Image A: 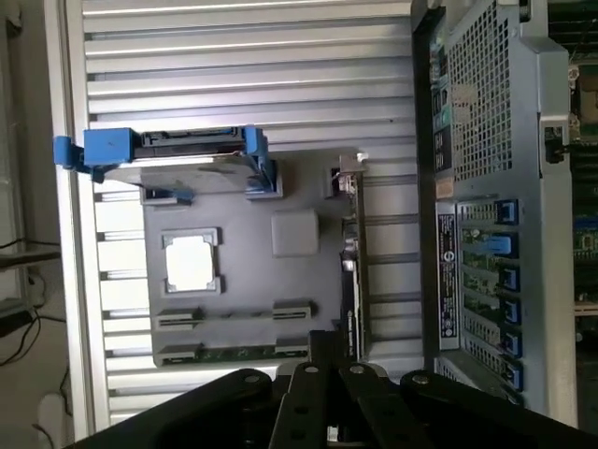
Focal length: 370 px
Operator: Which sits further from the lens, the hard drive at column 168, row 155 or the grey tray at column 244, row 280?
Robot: The grey tray
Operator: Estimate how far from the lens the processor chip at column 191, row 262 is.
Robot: 13.6 inches
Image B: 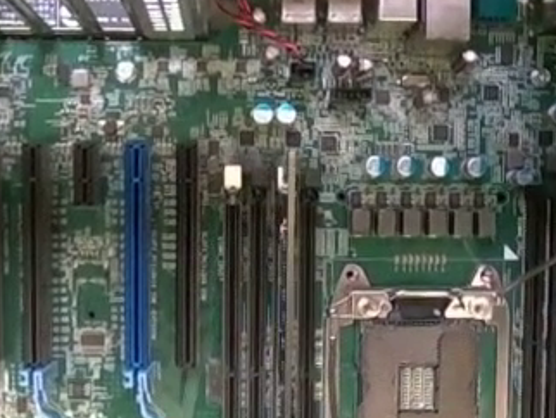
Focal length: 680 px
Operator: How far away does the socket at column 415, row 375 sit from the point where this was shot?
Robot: 11.2 inches
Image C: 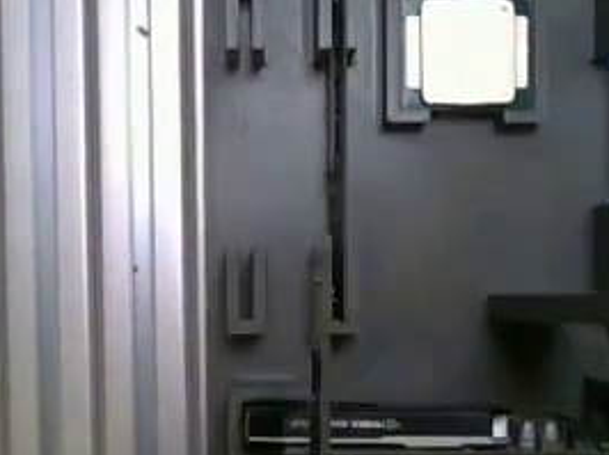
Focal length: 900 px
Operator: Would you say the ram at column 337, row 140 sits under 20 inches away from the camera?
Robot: Yes
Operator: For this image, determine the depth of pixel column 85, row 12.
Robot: 15.4 inches
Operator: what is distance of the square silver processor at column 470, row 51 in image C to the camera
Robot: 14.7 inches
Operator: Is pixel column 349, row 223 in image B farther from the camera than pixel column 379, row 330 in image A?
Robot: No
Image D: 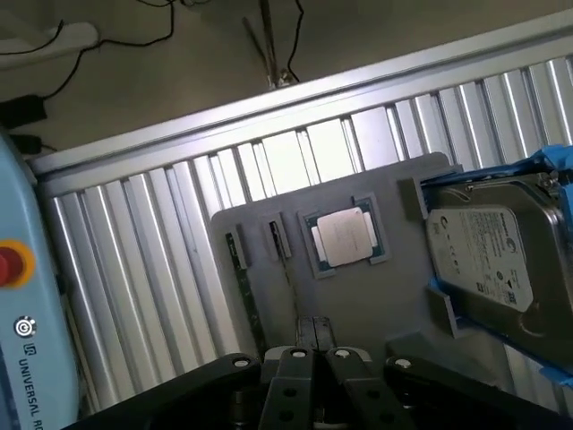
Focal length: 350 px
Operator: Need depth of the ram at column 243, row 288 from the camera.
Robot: 11.1 inches
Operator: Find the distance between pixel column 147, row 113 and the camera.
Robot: 46.1 inches
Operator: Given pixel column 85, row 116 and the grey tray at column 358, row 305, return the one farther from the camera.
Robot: Pixel column 85, row 116
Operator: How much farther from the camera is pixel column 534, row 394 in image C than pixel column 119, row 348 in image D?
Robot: 2.5 inches
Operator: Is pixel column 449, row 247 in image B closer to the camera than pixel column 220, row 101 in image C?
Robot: Yes
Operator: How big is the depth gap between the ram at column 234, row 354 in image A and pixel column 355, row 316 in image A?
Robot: 2.4 inches
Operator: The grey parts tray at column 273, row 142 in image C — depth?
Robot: 14.8 inches
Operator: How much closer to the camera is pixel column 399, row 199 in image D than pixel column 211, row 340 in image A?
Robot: 2.6 inches
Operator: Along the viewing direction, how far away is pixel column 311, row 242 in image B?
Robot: 10.8 inches
